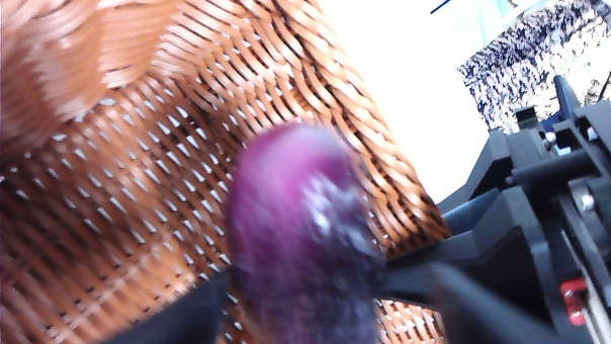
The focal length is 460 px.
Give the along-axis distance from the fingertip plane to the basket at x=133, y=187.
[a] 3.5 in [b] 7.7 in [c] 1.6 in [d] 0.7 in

a

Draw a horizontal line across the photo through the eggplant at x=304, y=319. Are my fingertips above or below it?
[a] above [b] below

a

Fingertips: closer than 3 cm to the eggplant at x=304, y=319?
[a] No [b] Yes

b

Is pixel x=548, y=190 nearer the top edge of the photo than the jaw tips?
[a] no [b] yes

b

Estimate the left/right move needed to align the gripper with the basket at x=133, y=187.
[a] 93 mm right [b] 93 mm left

b

